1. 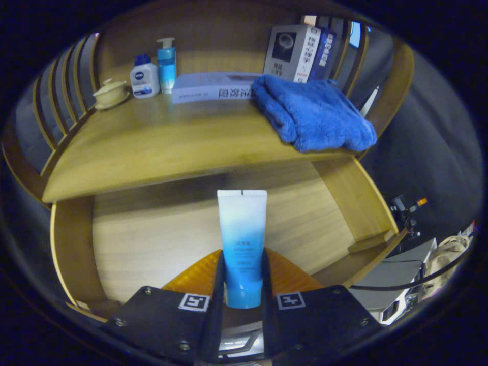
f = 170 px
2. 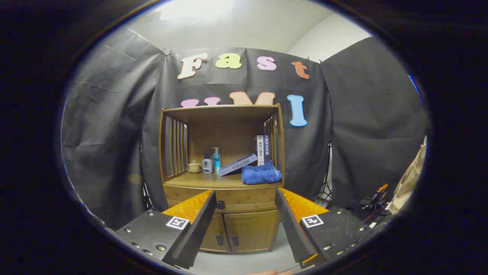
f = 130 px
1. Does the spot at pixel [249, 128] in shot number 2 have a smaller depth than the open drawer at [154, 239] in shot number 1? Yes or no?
No.
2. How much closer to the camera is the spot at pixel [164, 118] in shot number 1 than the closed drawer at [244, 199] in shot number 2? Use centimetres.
24.3
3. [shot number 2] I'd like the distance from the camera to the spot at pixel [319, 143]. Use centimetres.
99.5
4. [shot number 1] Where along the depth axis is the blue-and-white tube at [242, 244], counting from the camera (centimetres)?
12.1
